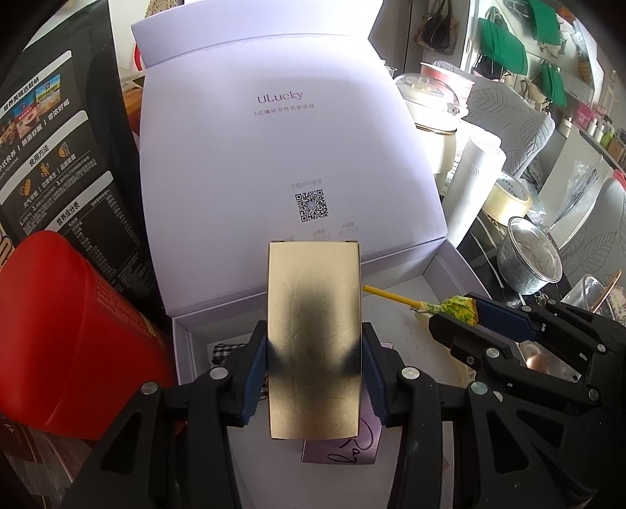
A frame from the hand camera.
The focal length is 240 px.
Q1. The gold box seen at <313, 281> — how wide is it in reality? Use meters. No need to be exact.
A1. 0.04 m, roughly.

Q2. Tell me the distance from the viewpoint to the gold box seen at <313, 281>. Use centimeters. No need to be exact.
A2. The camera is 11 cm from the gold box seen at <313, 281>.

